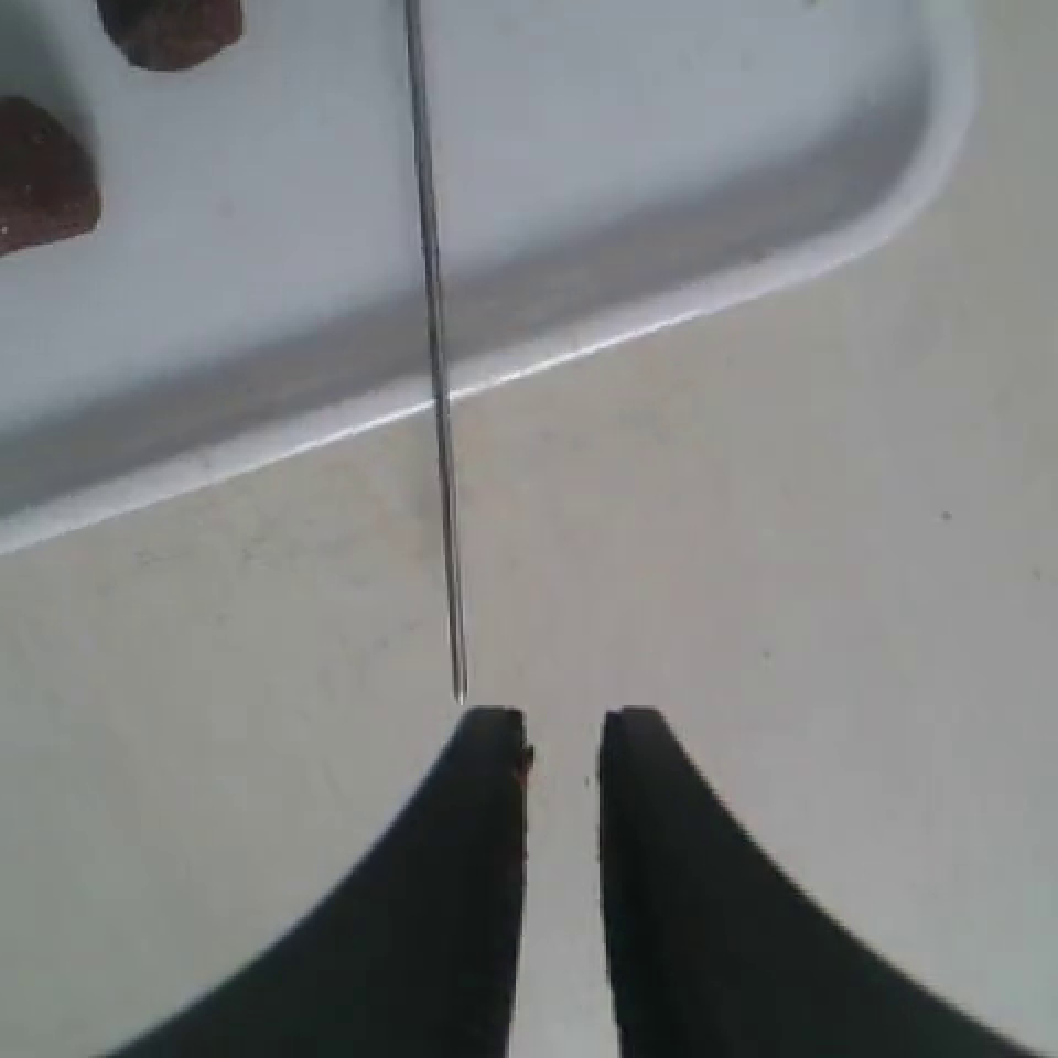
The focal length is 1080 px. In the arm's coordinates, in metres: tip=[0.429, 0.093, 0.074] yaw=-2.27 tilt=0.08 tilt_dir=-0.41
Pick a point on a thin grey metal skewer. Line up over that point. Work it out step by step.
Thin grey metal skewer: pixel (455, 600)
Spot straight below the gripper: (563, 530)
Gap right in the image ≈ -0.020 m
Gap up in the image ≈ -0.015 m
Image right, in the arm's axes = (cos(yaw), sin(yaw)) = (cos(-2.27), sin(-2.27)) = (-0.644, -0.765)
Image up, in the arm's axes = (-sin(yaw), cos(yaw)) = (0.765, -0.644)
Move = gap right * image right + gap up * image up = -0.020 * (-0.644, -0.765) + (-0.015) * (0.765, -0.644) = (0.001, 0.025) m
Target = tip + move = (0.429, 0.093) + (0.001, 0.025) = (0.430, 0.118) m
Length of the move = sqrt(0.001^2 + 0.025^2) = 0.025 m
Lined up to begin with (within 0.02 m)? 0.025 >= 0.02, so no
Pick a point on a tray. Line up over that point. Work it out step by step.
Tray: pixel (655, 164)
Spot straight below the gripper: (563, 530)
Gap right in the image ≈ 0.014 m
Gap up in the image ≈ 0.066 m
Image right, in the arm's axes = (cos(yaw), sin(yaw)) = (cos(-2.27), sin(-2.27)) = (-0.644, -0.765)
Image up, in the arm's axes = (-sin(yaw), cos(yaw)) = (0.765, -0.644)
Move = gap right * image right + gap up * image up = 0.014 * (-0.644, -0.765) + 0.066 * (0.765, -0.644) = (0.041, -0.053) m
Target = tip + move = (0.429, 0.093) + (0.041, -0.053) = (0.470, 0.040) m
Length of the move = sqrt(0.041^2 + (-0.053)^2) = 0.067 m
Lined up to begin with (within 0.02 m)? 0.067 >= 0.02, so no
